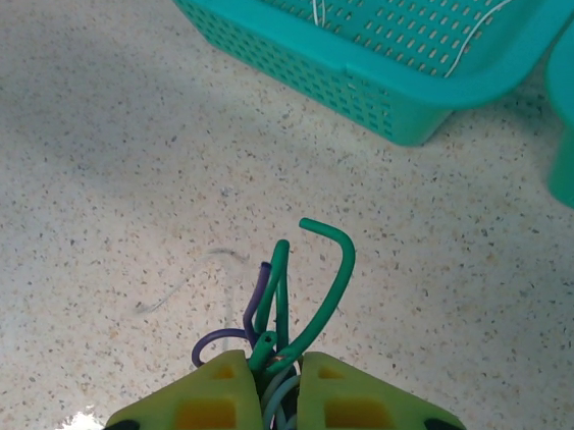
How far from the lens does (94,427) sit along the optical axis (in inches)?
9.04

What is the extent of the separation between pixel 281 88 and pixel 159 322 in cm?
18.9

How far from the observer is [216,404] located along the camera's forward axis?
70mm

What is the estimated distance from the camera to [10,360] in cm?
25.3

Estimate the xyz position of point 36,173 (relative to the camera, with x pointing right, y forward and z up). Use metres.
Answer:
(-0.197, 0.307, 0.033)

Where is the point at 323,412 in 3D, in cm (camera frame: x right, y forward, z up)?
(0.6, 6.5, -3.3)

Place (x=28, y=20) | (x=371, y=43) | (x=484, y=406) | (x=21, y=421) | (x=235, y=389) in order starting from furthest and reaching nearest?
(x=28, y=20) > (x=371, y=43) > (x=21, y=421) > (x=484, y=406) > (x=235, y=389)

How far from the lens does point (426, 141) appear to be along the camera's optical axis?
259mm

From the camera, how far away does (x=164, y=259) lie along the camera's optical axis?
264 mm

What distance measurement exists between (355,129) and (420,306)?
12.6cm

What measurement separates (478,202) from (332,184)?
9.1cm

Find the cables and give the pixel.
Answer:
(279,285)

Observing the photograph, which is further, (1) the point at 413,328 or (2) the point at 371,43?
(2) the point at 371,43

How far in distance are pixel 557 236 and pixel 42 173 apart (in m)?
0.359

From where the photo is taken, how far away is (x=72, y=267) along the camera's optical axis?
0.271 metres

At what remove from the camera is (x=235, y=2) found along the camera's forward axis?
0.195 m

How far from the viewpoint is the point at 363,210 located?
0.258 metres

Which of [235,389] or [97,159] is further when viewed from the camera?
[97,159]
